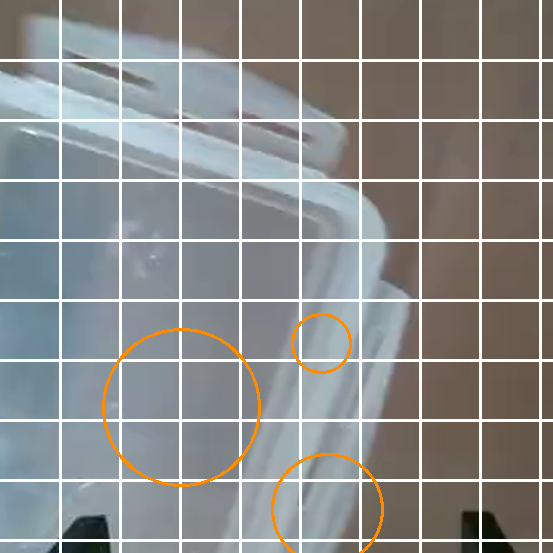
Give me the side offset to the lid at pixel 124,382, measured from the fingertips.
9.7 cm left, approximately.
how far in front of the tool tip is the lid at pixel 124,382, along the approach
I'd say 15.7 cm.
